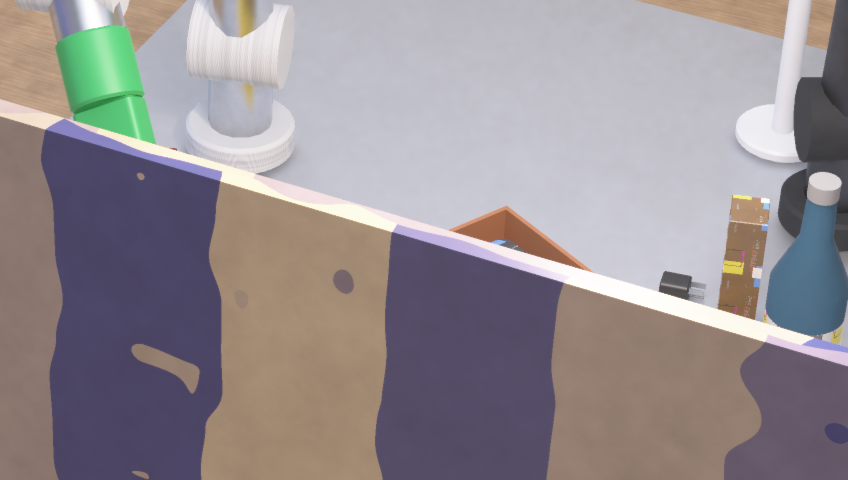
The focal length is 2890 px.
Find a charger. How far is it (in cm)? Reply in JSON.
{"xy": [681, 286], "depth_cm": 299.4}
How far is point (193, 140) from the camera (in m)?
3.162
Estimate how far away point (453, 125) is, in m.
3.260
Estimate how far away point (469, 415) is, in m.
2.148
